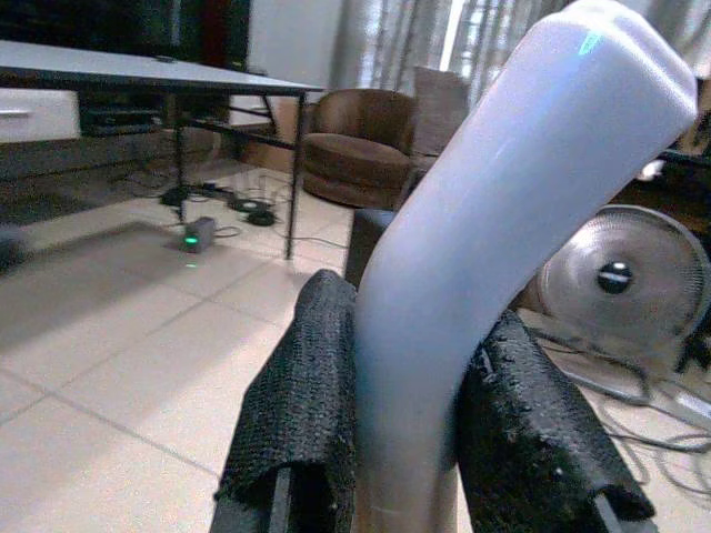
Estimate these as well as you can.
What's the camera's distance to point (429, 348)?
68 millimeters or so.

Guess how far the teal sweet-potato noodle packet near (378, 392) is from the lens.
I'd need a view that shows the teal sweet-potato noodle packet, and this one doesn't.

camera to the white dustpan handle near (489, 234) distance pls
Approximately 65 millimeters.

